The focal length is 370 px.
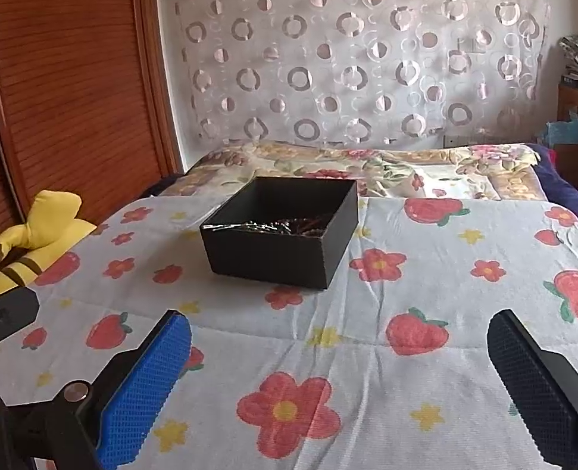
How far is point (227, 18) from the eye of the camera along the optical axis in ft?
6.398

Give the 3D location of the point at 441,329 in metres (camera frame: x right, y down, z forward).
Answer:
(0.118, 0.077, 0.265)

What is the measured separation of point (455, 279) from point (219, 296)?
0.223 metres

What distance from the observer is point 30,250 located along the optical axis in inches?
26.63

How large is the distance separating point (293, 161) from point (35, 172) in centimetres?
96.5

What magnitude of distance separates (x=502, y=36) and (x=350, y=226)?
1.974 meters

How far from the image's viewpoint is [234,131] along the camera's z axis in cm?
232.2

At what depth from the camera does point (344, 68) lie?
1.960 meters

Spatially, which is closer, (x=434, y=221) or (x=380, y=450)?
(x=380, y=450)

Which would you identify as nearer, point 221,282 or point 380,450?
point 380,450

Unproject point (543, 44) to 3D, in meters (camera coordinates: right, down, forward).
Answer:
(1.441, -1.103, 1.528)

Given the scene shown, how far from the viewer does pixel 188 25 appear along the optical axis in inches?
79.44

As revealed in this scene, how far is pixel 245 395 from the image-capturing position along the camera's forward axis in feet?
0.797

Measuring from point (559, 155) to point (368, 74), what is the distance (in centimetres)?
115.8

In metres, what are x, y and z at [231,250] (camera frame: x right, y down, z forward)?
(-0.056, 0.015, 0.352)

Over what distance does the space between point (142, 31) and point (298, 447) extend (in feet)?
4.800

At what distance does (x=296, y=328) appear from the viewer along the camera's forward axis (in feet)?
0.970

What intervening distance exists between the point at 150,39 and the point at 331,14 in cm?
108.2

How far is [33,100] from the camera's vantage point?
78.1 cm

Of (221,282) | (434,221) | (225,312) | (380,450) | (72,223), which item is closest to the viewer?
(380,450)

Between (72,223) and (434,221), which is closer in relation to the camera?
(434,221)

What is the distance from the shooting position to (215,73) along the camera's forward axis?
2.149 meters

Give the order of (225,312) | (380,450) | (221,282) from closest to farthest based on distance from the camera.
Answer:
(380,450) → (225,312) → (221,282)
